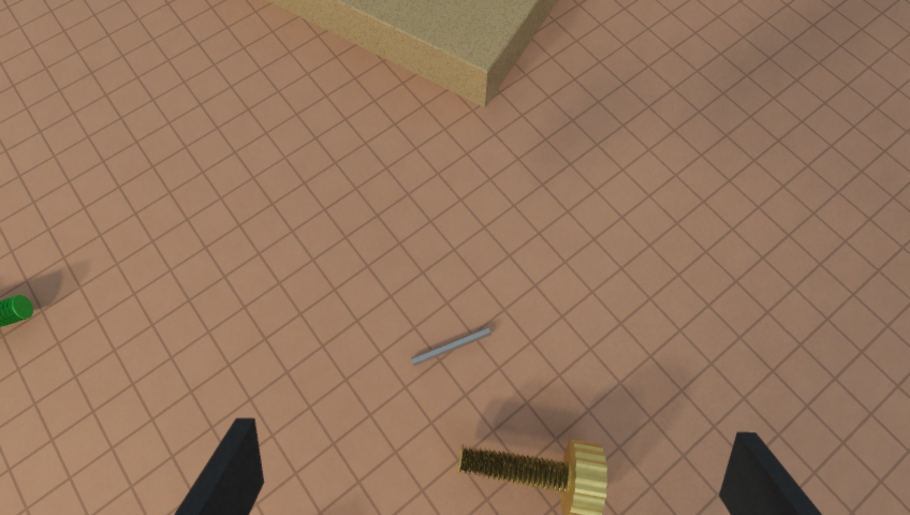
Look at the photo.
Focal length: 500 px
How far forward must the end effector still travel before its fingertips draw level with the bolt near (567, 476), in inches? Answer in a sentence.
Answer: Along where the gripper points, the separation between its tips and the bolt near (567, 476) is 2.3 in.
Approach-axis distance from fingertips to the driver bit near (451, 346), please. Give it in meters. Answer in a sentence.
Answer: Only counting the approach direction, the driver bit near (451, 346) is forward of the fingertip plane by 0.104 m.
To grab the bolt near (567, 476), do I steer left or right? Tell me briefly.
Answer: The bolt near (567, 476) lies to the gripper's right.
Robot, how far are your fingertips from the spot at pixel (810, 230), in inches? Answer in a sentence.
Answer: Right now, the spot at pixel (810, 230) is 8.7 in from the gripper tips.
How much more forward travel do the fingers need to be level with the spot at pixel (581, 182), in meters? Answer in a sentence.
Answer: The forward distance from the fingertips along the tool axis to the spot at pixel (581, 182) is 0.162 m.
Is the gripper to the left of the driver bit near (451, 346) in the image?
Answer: no
